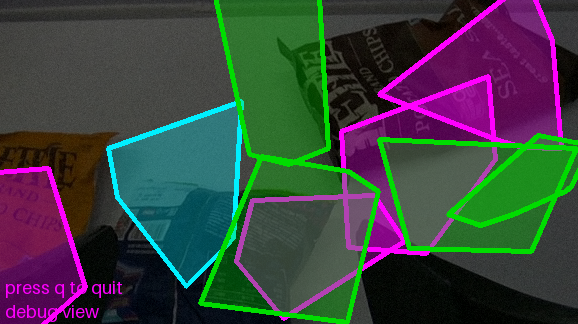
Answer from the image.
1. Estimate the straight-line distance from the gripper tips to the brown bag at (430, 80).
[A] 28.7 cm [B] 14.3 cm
[A] 28.7 cm
